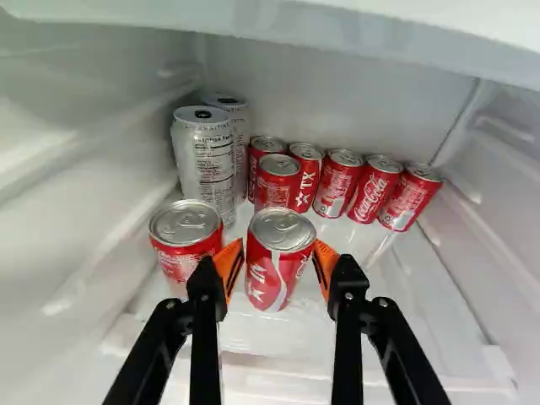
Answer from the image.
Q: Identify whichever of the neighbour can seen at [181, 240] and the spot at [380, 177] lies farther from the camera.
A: The spot at [380, 177]
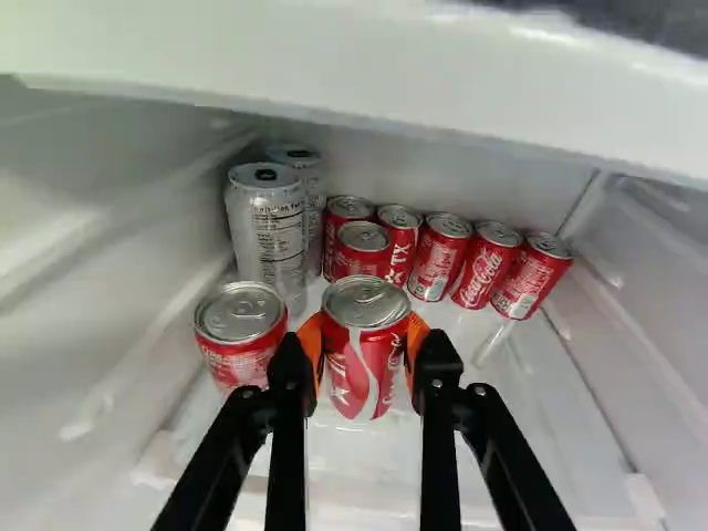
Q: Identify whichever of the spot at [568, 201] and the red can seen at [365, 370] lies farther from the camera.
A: The spot at [568, 201]
